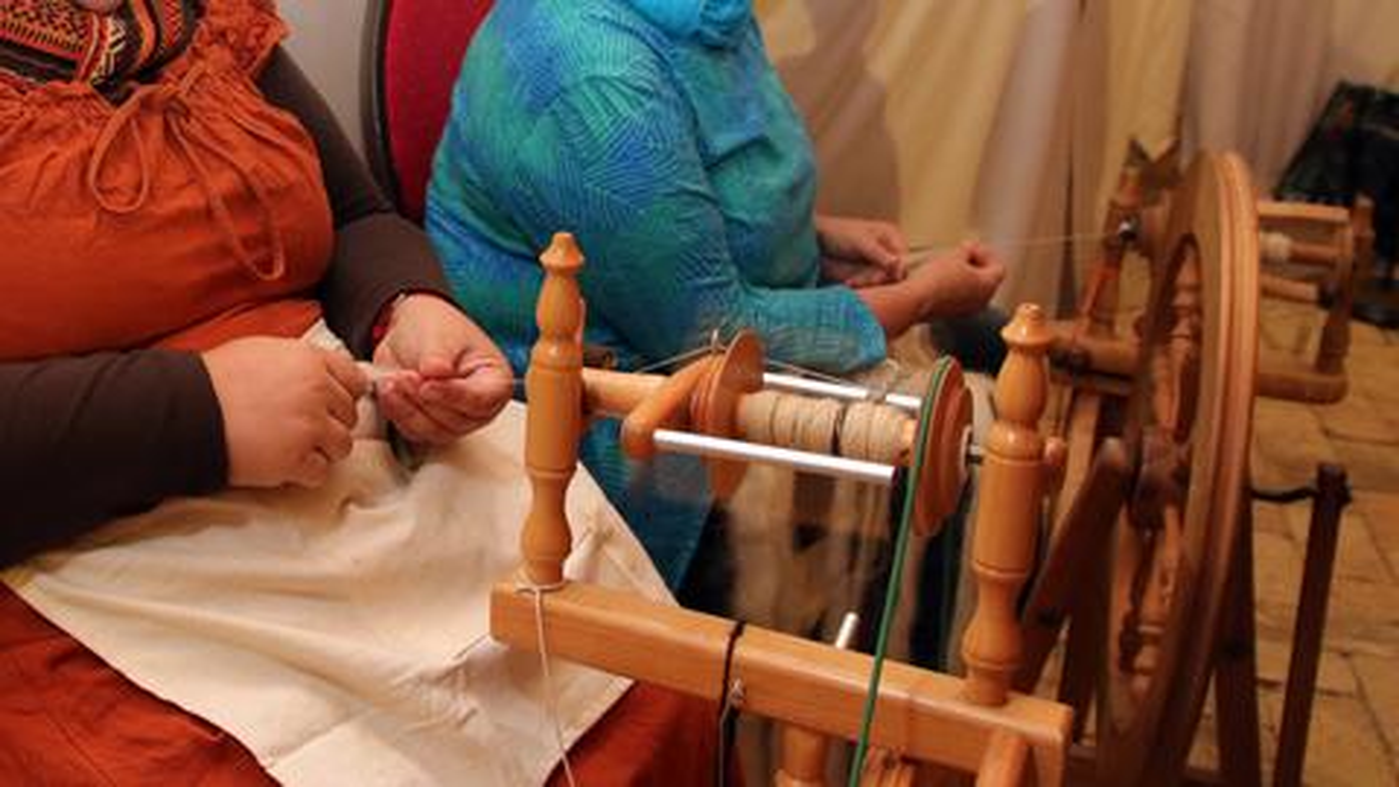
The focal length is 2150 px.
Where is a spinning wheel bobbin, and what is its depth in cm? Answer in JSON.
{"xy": [937, 432], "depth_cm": 97.0}
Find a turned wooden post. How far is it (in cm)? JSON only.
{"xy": [1006, 511], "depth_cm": 92.6}
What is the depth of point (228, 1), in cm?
123.5
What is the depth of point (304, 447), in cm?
103.9
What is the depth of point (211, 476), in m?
1.03
